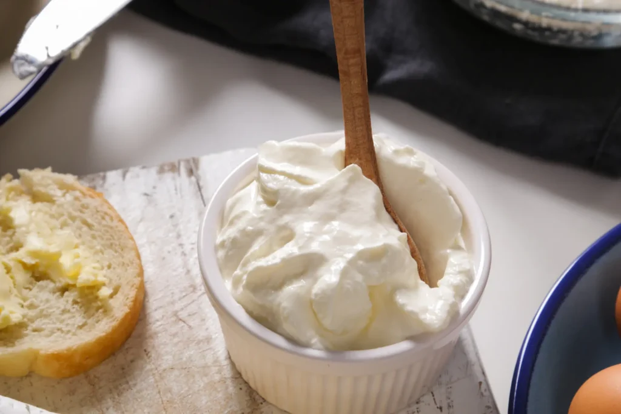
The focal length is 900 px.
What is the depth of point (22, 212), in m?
0.340
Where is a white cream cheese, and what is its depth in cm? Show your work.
Pixel: (342, 247)
Endpoints: (222, 227), (471, 267)
Size in pixels = √((471 − 222)² + (267 − 227)²) = 252 px
Actual size ≈ 7.9 cm
Depth = focal length × actual size / size in pixels = 900 × 7.9 / 252 = 28.2 cm
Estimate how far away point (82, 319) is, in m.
0.326
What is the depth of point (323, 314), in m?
0.266
